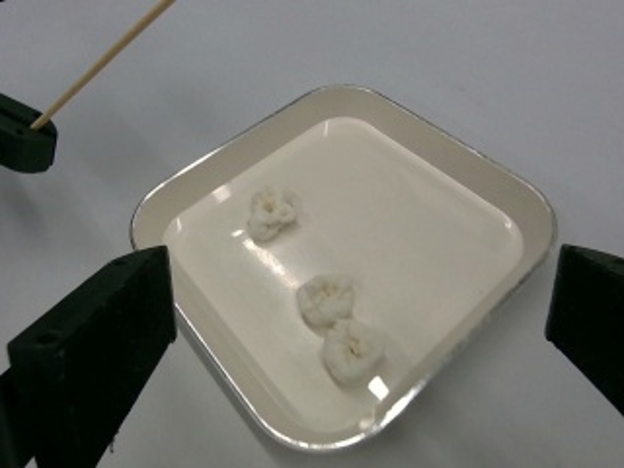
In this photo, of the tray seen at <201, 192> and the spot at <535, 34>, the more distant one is the spot at <535, 34>.
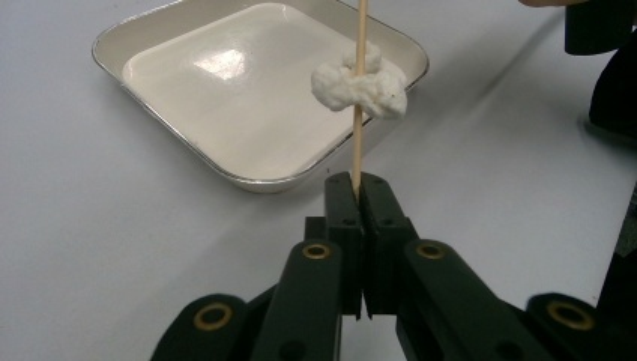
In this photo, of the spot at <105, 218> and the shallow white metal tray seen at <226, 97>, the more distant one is the shallow white metal tray seen at <226, 97>.
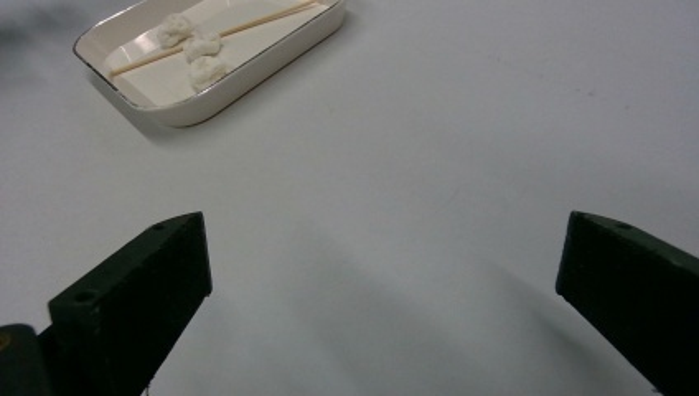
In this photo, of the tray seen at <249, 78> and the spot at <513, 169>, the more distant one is the tray seen at <249, 78>.
